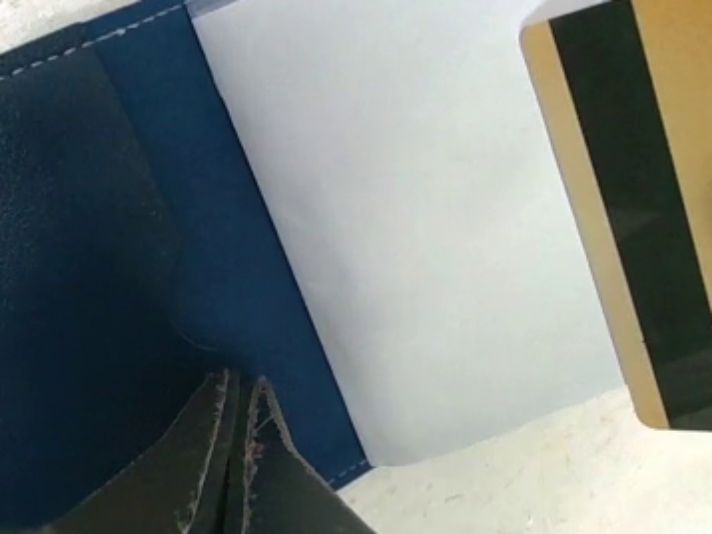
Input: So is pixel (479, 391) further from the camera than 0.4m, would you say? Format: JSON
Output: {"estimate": false}
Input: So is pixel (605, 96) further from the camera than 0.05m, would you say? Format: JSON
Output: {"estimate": true}
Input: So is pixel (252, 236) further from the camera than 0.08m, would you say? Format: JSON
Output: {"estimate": true}
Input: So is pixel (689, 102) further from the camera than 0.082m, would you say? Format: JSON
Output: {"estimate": true}
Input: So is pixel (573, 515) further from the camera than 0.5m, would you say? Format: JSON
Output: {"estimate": false}
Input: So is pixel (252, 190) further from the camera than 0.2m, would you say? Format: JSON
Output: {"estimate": false}
